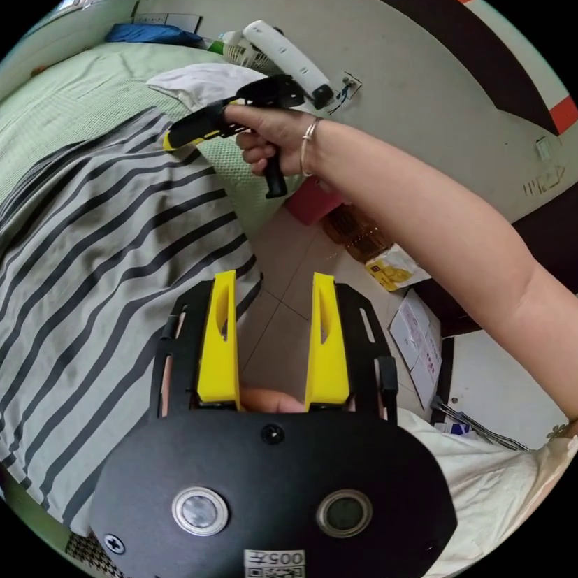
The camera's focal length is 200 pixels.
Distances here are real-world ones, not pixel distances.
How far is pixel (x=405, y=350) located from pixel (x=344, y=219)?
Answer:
roughly 1.07 meters
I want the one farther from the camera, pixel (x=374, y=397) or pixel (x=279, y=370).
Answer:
pixel (x=279, y=370)
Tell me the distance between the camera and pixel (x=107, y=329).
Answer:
roughly 0.15 meters
